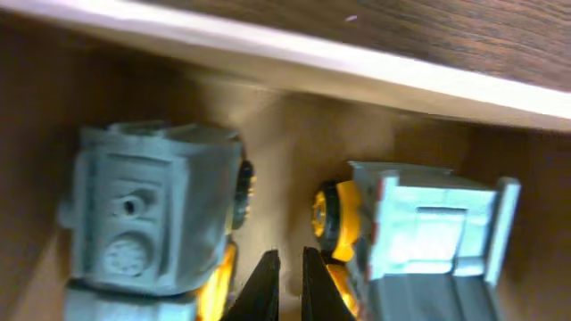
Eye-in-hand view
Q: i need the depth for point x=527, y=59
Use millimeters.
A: 157 mm or so.
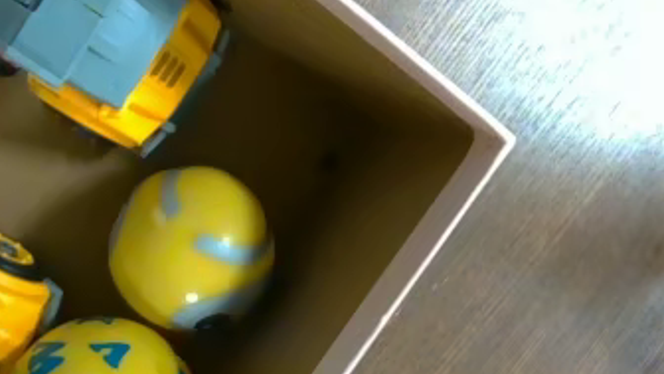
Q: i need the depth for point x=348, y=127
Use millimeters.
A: 262 mm or so.
